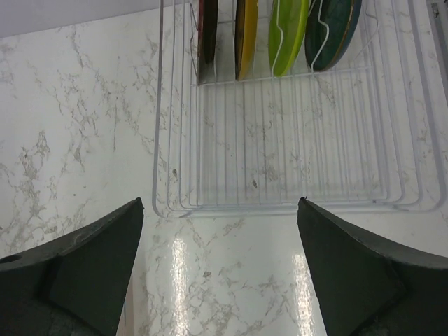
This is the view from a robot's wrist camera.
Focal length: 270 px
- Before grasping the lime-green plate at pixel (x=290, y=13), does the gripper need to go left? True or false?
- false
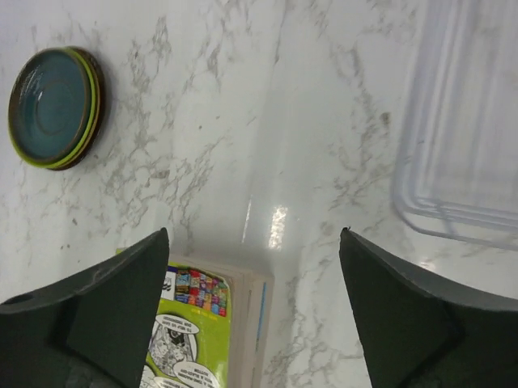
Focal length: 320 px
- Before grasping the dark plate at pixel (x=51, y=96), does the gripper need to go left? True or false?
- true
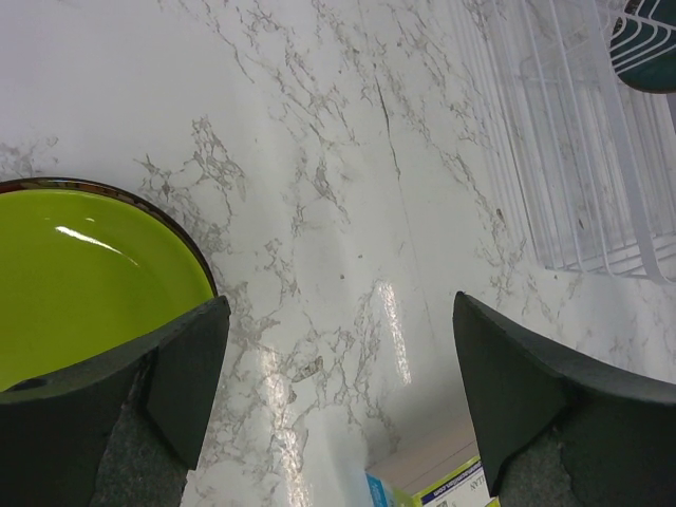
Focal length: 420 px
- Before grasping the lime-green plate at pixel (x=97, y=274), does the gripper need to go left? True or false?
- true
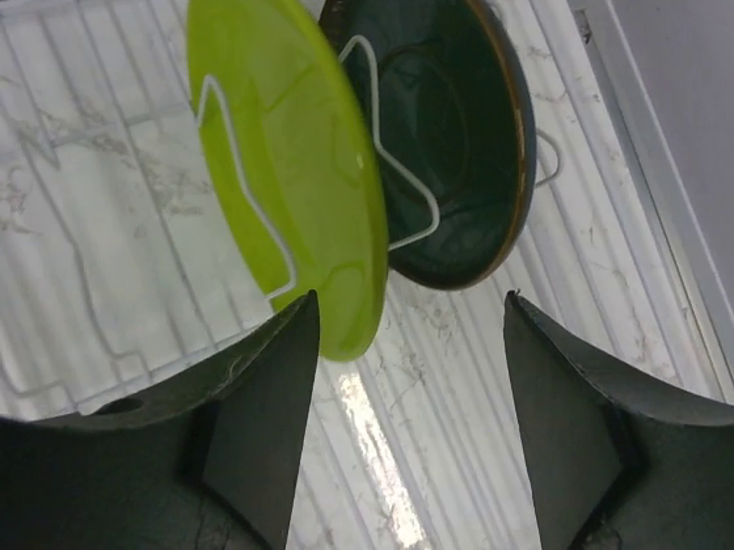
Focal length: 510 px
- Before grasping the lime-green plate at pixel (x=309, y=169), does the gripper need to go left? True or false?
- true
